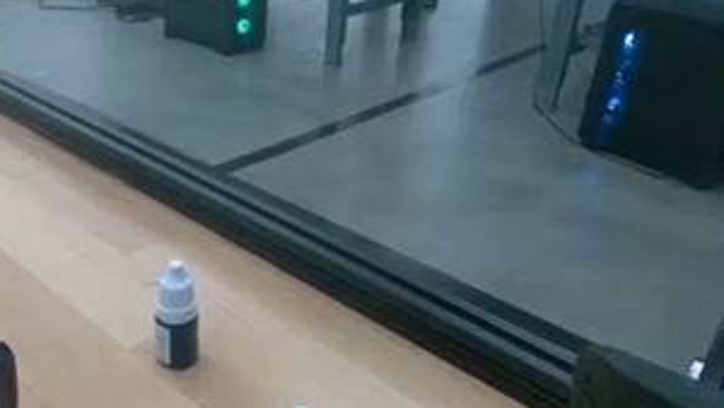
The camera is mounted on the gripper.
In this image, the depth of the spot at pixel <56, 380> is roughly 0.30 m.
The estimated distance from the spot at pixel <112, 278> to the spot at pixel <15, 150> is 0.18 m.
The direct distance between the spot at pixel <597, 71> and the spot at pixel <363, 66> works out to 0.79 m.
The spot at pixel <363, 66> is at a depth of 2.73 m.
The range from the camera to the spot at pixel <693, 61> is 2.07 m.
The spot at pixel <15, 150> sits 0.50 m from the camera.
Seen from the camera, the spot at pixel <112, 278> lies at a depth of 0.37 m.
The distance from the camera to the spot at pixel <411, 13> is 3.33 m.
